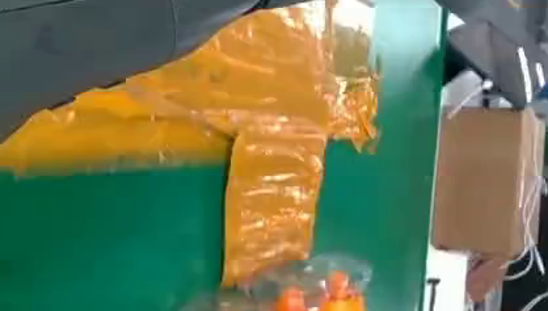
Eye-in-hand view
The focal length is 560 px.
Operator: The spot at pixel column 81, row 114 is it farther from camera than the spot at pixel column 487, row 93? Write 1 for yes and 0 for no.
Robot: 0
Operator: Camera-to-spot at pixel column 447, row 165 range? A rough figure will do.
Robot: The distance between the lens and the spot at pixel column 447, row 165 is 74 cm.
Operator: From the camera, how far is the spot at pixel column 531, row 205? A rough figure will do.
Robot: Looking through the camera, the spot at pixel column 531, row 205 is about 75 cm away.
